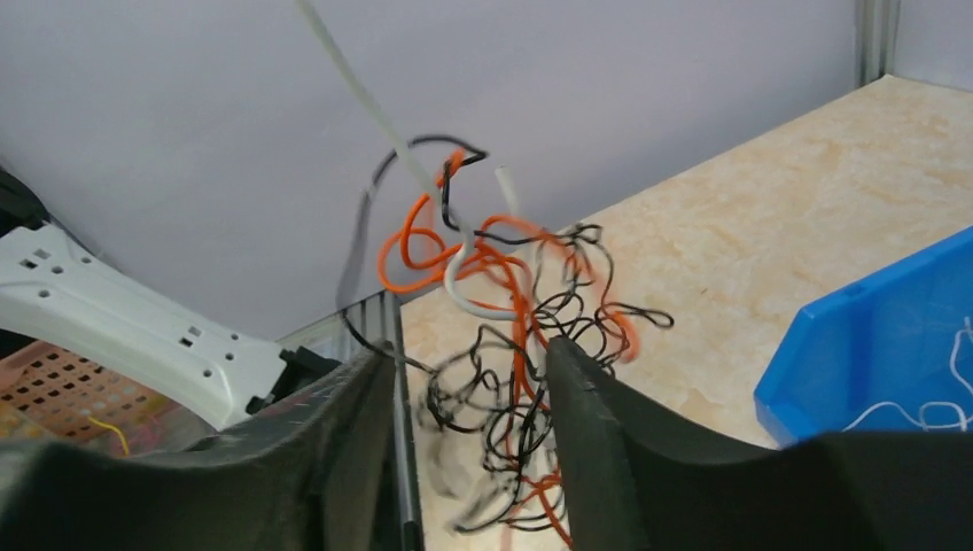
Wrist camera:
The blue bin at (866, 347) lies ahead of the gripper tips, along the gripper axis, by 8.2 cm.
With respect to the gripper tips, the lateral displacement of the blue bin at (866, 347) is 23.8 cm to the right.
